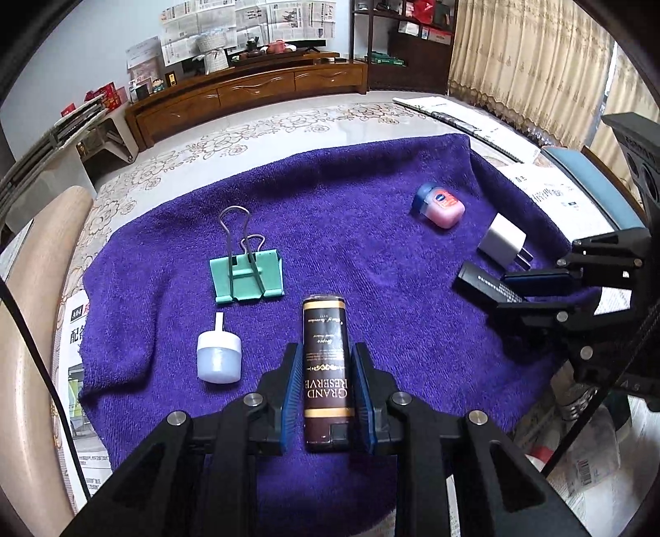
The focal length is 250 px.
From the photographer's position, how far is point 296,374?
0.343ft

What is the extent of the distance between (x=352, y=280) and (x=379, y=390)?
3.07 inches

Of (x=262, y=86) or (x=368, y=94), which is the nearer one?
(x=262, y=86)

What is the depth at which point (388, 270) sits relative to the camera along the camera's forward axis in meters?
0.16

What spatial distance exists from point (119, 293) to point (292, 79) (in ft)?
6.41

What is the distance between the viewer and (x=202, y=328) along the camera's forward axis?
0.14 metres

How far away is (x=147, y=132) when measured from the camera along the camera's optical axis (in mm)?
1193

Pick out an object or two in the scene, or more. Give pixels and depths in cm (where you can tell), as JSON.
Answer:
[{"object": "white charger plug", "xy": [501, 242], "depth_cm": 14.4}, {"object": "purple towel", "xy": [351, 215], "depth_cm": 18.2}, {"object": "small white USB lamp", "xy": [219, 355], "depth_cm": 10.7}, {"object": "green binder clip", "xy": [246, 275], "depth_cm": 13.9}, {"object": "teal seat", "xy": [586, 178]}, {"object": "blue lid", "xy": [423, 198], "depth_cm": 17.0}]

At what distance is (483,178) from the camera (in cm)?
19.1

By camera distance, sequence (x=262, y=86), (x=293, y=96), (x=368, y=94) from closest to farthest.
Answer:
(x=262, y=86)
(x=293, y=96)
(x=368, y=94)

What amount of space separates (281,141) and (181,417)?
30.0 centimetres

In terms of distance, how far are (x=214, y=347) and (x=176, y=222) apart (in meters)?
0.11

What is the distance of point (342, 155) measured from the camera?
183 millimetres

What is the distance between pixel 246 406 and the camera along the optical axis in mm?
75

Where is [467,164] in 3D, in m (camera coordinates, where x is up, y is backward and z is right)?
(0.118, -0.196, 0.136)

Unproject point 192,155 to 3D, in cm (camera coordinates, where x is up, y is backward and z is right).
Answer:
(17.6, -27.0, -17.7)

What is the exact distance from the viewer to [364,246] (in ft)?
0.54

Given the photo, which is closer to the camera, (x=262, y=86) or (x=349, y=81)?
(x=262, y=86)
